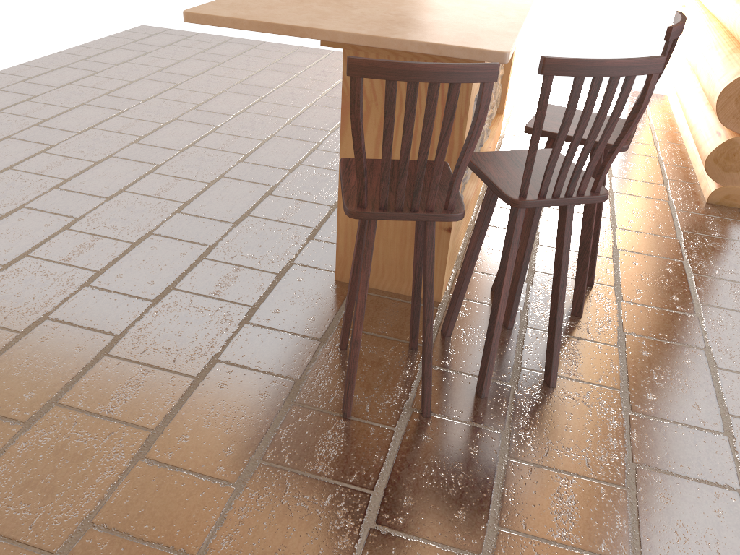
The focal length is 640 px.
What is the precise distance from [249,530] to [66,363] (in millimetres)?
1111

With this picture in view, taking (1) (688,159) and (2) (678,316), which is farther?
(1) (688,159)

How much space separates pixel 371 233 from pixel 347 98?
2.82 feet

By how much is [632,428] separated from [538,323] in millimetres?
687

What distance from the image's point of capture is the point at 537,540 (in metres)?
2.00

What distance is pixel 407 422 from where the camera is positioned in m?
2.40

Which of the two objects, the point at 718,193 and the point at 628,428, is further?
the point at 718,193

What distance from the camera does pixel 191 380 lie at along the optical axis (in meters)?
2.52

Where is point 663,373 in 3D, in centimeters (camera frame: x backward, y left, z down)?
(-273, -125, 41)

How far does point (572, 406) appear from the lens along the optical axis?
2523 millimetres

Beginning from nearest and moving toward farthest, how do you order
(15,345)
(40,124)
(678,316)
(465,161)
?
(465,161) < (15,345) < (678,316) < (40,124)

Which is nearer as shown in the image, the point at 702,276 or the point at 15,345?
the point at 15,345

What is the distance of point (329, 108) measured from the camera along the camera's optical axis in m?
5.41

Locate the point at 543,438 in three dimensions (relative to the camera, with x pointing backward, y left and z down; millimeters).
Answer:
(-2369, -640, 594)

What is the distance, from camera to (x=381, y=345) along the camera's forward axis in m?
2.77

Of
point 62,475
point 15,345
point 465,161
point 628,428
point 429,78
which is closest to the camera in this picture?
point 429,78

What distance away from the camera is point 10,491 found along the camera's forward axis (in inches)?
80.4

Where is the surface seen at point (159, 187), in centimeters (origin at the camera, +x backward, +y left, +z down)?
(-395, 130, -55)

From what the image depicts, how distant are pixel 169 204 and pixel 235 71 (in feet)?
9.44

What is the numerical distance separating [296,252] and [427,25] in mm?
1427

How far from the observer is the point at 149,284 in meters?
3.06

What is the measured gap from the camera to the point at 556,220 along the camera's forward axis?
3.89 m

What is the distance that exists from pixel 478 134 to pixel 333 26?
79 cm
